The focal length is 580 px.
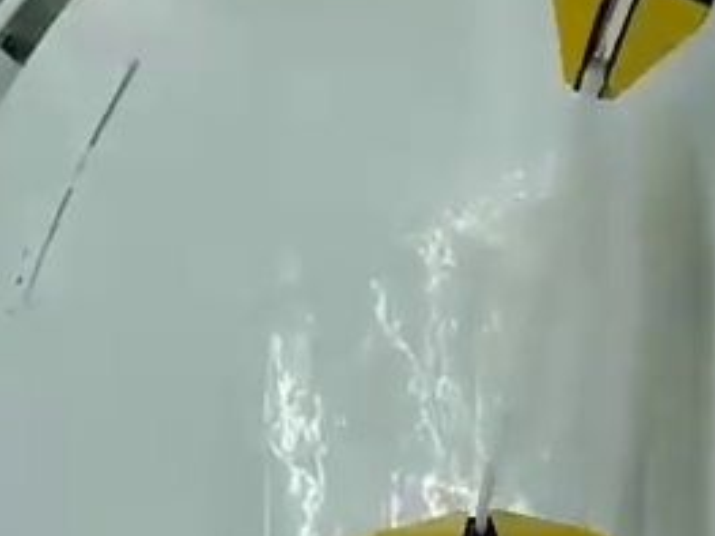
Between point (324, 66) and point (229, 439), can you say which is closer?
point (229, 439)

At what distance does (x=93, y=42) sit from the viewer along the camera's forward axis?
0.76 meters

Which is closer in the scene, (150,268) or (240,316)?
(240,316)

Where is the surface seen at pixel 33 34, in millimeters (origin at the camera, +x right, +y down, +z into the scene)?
(-1986, -1317, 2802)

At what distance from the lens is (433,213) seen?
269 mm

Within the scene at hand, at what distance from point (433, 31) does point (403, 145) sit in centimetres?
9.3

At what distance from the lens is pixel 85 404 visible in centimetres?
35.1

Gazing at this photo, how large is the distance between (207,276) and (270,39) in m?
0.22

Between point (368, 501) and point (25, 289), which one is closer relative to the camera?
point (368, 501)

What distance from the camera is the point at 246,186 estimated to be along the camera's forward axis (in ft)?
1.18

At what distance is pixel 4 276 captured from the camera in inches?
21.07

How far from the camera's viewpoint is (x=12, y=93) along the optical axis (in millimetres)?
947

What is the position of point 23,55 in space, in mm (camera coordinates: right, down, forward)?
(-2084, -1214, 2866)

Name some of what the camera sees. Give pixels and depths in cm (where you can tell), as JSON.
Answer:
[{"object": "white table", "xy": [129, 409], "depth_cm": 32.4}, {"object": "clear plastic zip bag", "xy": [400, 327]}]

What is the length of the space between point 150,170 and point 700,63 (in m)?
0.40

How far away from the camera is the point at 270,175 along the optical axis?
35.0cm

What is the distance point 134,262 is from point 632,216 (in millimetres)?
324

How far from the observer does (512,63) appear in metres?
0.29
